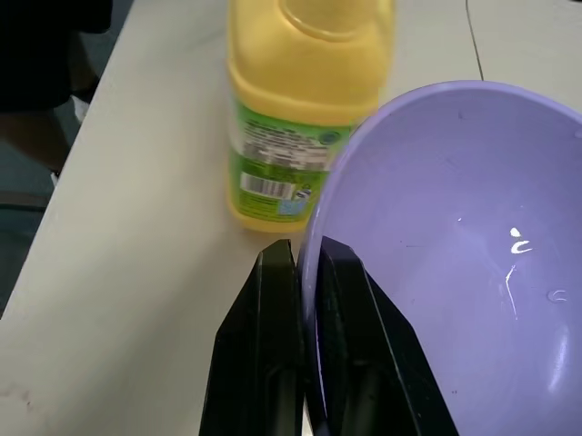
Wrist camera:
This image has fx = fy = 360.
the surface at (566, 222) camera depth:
134 mm
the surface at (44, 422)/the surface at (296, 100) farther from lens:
the surface at (44, 422)
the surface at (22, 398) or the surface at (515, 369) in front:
the surface at (515, 369)
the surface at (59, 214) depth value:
251 mm
